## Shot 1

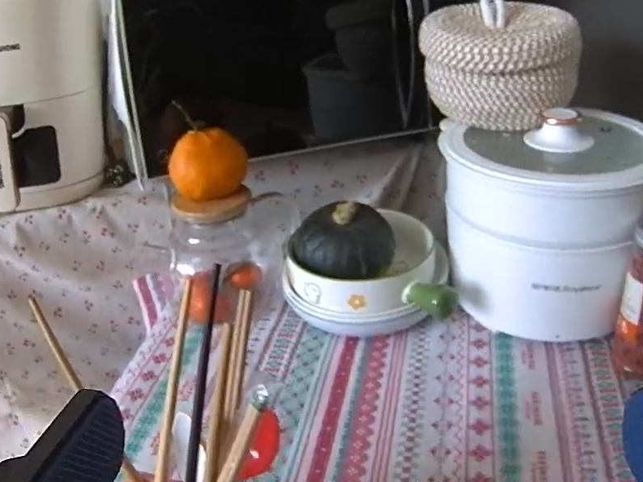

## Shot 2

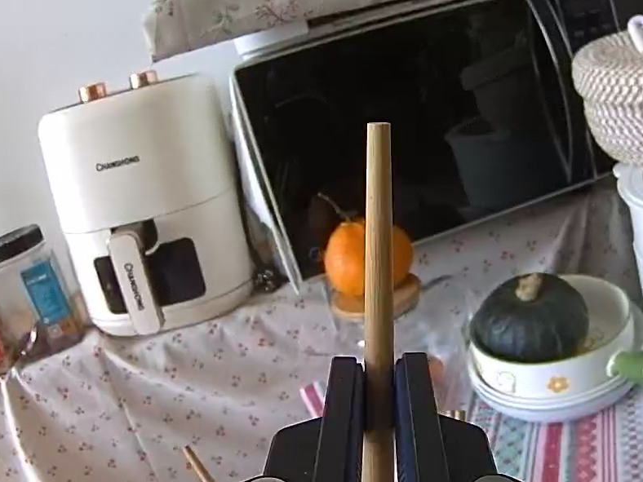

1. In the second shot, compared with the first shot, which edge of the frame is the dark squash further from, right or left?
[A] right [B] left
[B] left
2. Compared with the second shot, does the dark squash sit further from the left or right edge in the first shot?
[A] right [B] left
[A] right
